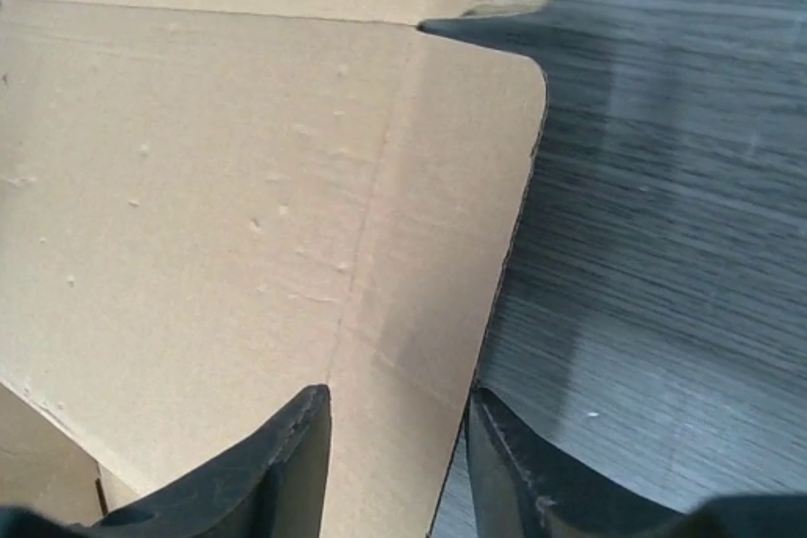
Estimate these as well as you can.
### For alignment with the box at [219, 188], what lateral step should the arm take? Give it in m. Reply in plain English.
The lateral offset of the box at [219, 188] from the gripper fingertips is 0.060 m to the left.

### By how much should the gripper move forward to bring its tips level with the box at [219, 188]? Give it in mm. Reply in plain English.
For the fingertips to be even with the box at [219, 188], the arm must advance 87 mm.

